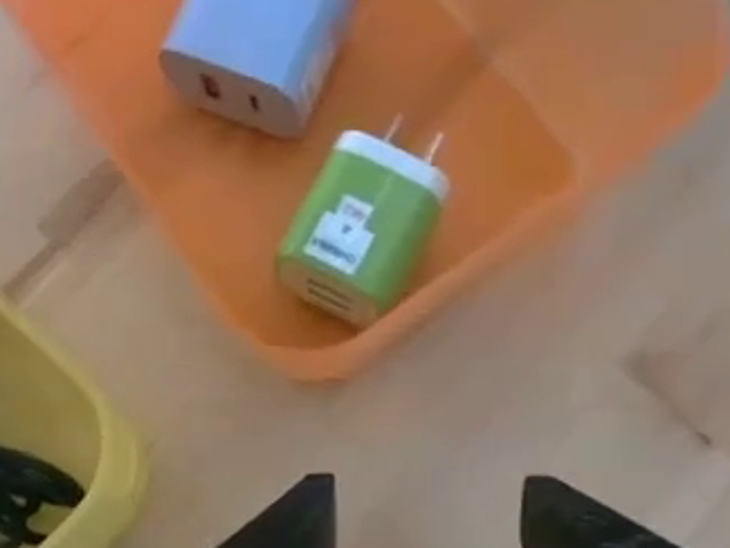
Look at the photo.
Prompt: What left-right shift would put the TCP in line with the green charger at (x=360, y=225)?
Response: left 12 mm

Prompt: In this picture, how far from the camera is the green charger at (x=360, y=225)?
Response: 176 mm

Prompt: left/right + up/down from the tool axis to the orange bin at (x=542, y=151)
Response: right 43 mm, up 45 mm

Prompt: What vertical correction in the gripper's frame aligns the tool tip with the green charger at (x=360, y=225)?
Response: up 30 mm

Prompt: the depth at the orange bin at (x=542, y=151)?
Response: 219 mm

